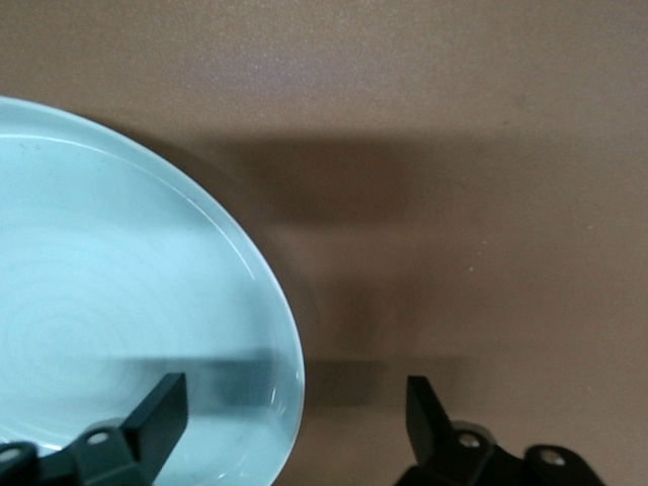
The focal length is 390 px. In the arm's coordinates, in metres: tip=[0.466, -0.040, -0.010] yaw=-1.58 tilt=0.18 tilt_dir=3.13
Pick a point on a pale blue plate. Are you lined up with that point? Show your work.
Pale blue plate: pixel (134, 282)
Spot straight below the gripper: (300, 387)
Offset right in the image ≈ -0.058 m
Offset up in the image ≈ 0.051 m
Image right, in the arm's axes = (cos(yaw), sin(yaw)) = (cos(-1.58), sin(-1.58)) = (-0.009, -1.000)
Image up, in the arm's axes = (-sin(yaw), cos(yaw)) = (1.000, -0.009)
Move = offset right × image right + offset up × image up = -0.058 × (-0.009, -1.000) + 0.051 × (1.000, -0.009) = (0.052, 0.058) m
New position = tip + move = (0.466, -0.040) + (0.052, 0.058) = (0.518, 0.018) m
Distance to move = √(0.052² + 0.058²) = 0.078 m
Lined up (within 0.02 m)? 0.078 ≥ 0.02, so no
